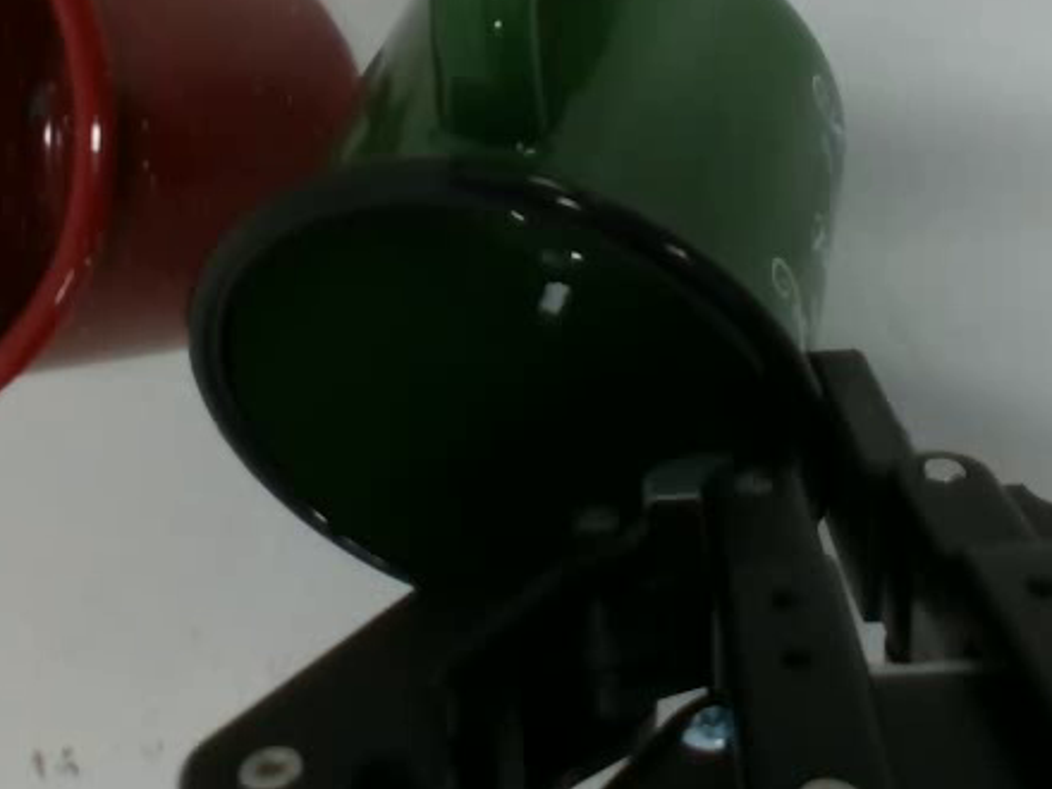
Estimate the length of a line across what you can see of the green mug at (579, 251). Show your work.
Actual size ≈ 6.0 cm
Edge pixels: (361, 115), (789, 382)
Size in pixels = √((789 − 361)² + (382 − 115)²) = 504 px
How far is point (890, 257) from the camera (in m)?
0.263
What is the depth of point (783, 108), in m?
0.198
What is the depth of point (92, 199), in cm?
22.3
